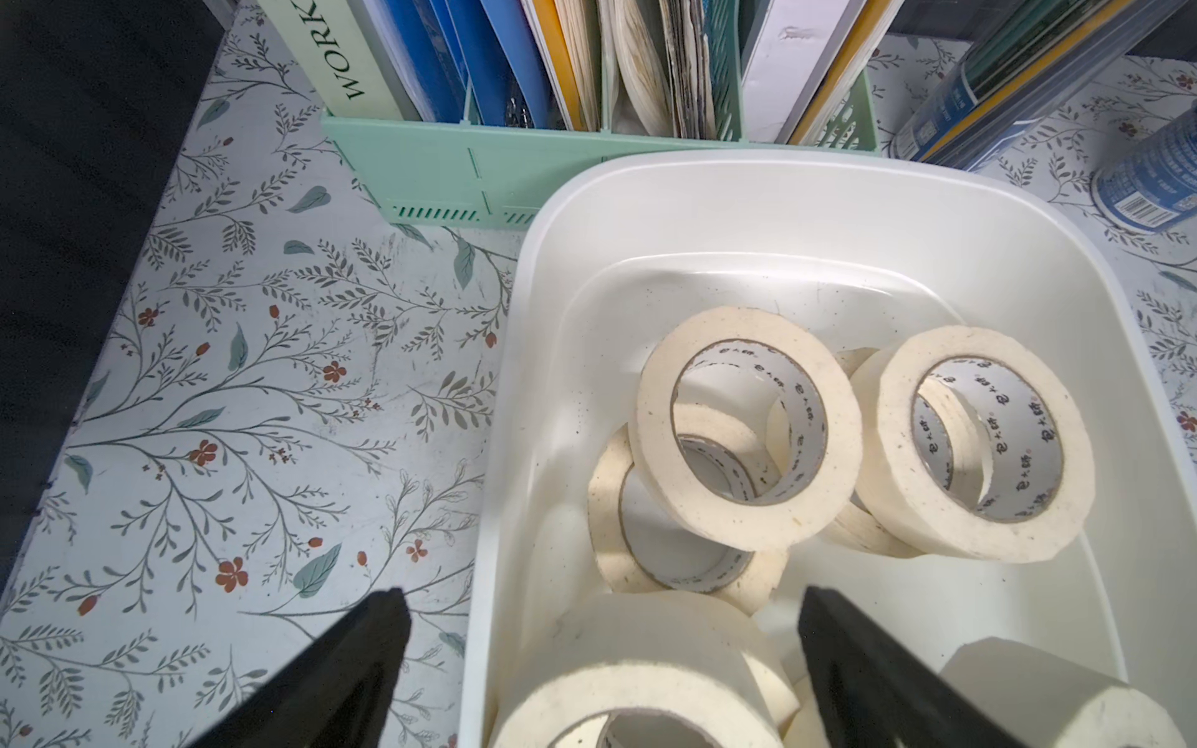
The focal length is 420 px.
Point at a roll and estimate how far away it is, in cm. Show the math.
Pixel: (754, 341)
Edges: (637, 393), (859, 464)
Size in pixels = sqrt((859 - 637)^2 + (464 - 393)^2) = 233 px
Real size ≈ 11.5 cm
Distance from the camera = focal length * real size / size in pixels = 420 * 11.5 / 233 = 20.7 cm
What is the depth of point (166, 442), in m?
0.272
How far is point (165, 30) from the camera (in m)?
0.351
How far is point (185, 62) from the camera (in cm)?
36.8
